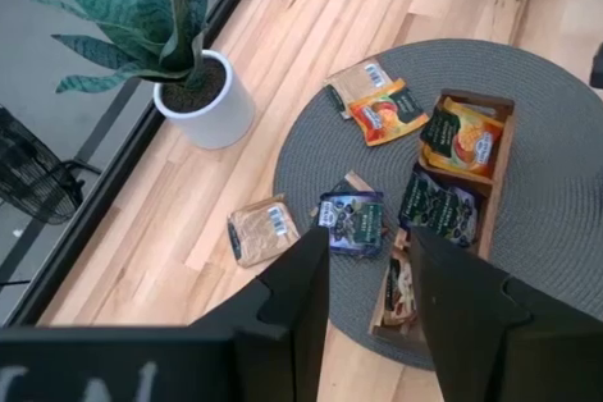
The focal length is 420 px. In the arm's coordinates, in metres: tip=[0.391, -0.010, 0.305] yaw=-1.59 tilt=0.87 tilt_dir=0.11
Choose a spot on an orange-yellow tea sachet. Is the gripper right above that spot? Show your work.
Orange-yellow tea sachet: pixel (388, 114)
Going straight down, the gripper lands at: (399, 360)
Offset right in the image ≈ 0.008 m (as if seen from straight overhead; perspective puts the point's pixel left of the landing spot)
Offset up in the image ≈ 0.255 m
Image right, in the arm's axes = (cos(yaw), sin(yaw)) = (cos(-1.59), sin(-1.59)) = (-0.019, -1.000)
Image up, in the arm's axes = (-sin(yaw), cos(yaw)) = (1.000, -0.019)
Move = offset right · image right + offset up · image up = 0.008 · (-0.019, -1.000) + 0.255 · (1.000, -0.019) = (0.255, -0.013) m
New position = tip + move = (0.391, -0.010) + (0.255, -0.013) = (0.646, -0.023) m
Length of the move = √(0.255² + (-0.013)²) = 0.255 m
Lined up (within 0.02 m)? 0.255 ≥ 0.02, so no
